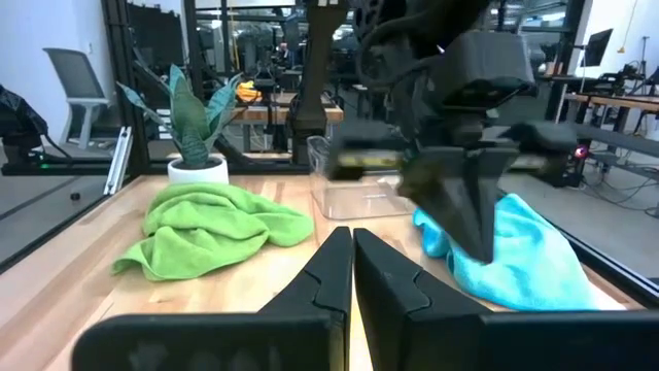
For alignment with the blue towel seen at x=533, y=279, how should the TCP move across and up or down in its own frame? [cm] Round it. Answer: 22 cm right; 18 cm down
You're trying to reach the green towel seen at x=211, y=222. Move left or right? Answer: left
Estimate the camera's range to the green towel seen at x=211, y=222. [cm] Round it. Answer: ~44 cm
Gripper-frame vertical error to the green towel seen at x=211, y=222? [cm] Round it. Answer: 14 cm down
